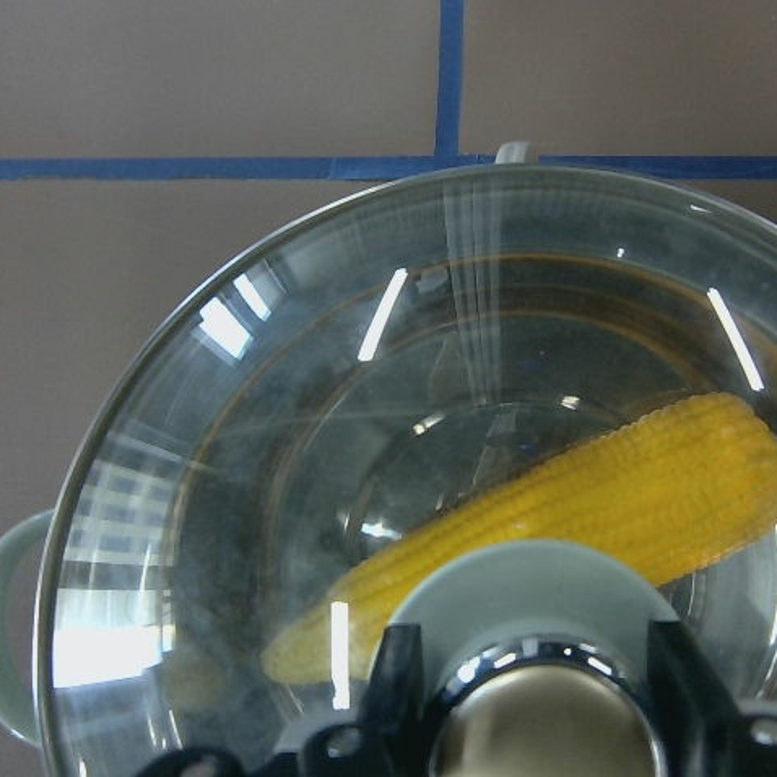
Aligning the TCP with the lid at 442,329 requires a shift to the left.
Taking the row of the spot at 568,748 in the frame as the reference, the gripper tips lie above it.
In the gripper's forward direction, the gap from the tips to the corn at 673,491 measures 6.8 centimeters.
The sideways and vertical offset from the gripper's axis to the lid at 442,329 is 2.4 centimeters left and 6.9 centimeters up.
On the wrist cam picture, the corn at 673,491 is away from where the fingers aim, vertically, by 2.1 centimeters up.
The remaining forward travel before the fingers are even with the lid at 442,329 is 9.8 centimeters.
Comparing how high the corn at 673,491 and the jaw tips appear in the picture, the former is higher.
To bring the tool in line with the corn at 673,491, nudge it right.
